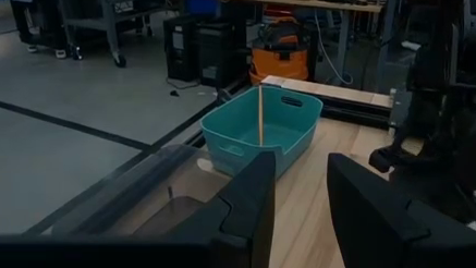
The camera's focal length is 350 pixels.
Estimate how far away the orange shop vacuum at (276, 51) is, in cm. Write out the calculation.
Real size: about 43.9 cm
Edge pixels: (252, 51), (307, 51)
Size in pixels = 307 - 252 = 55 px
Distance from the camera = focal length * real size / size in pixels = 350 * 43.9 / 55 = 279.4 cm
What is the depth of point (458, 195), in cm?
33.5
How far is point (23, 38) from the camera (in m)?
3.77
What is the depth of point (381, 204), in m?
0.07
